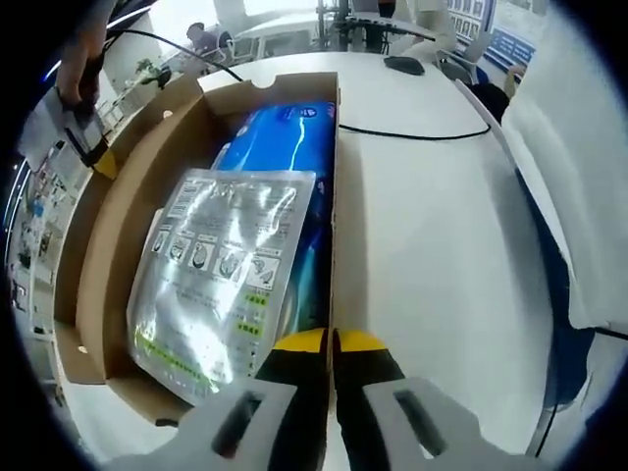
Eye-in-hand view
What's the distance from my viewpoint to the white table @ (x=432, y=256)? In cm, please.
17
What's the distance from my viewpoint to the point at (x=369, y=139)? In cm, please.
23
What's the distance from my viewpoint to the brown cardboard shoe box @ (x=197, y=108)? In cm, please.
16
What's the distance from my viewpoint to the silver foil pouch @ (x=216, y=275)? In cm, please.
10
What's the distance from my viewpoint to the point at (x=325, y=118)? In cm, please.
16
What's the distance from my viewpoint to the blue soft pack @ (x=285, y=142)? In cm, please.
15
